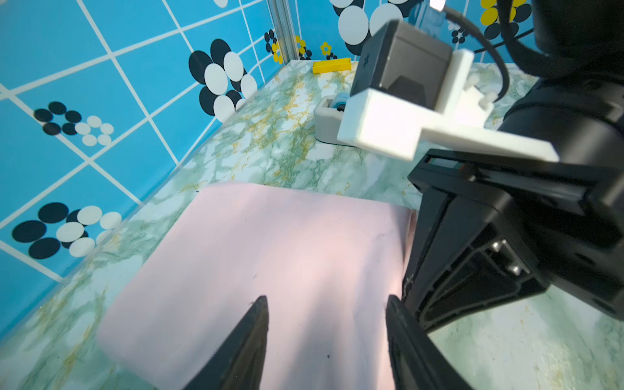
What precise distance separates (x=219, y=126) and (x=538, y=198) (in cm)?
51.1

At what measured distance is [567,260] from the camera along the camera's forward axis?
10.4 cm

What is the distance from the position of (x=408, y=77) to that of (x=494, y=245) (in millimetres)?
86

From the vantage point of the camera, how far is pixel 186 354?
13.5 cm

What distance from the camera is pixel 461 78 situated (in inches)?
3.44

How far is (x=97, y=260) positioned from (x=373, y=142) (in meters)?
0.377

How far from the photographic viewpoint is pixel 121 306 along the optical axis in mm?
157

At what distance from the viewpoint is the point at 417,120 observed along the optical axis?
87 mm

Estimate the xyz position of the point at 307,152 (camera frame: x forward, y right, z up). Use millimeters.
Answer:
(348, -24, 46)

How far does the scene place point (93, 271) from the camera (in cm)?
26.7

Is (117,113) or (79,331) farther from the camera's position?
(117,113)

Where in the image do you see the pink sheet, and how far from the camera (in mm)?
(269, 264), 157 mm

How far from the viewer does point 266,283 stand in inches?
5.84

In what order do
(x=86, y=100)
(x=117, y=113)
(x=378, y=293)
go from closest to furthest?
(x=378, y=293) < (x=86, y=100) < (x=117, y=113)

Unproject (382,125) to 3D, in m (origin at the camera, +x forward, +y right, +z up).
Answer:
(0.087, 0.024, 0.021)

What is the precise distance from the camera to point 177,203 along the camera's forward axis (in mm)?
320

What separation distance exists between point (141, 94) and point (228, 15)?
0.246 meters

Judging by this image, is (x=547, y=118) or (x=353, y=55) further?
(x=353, y=55)
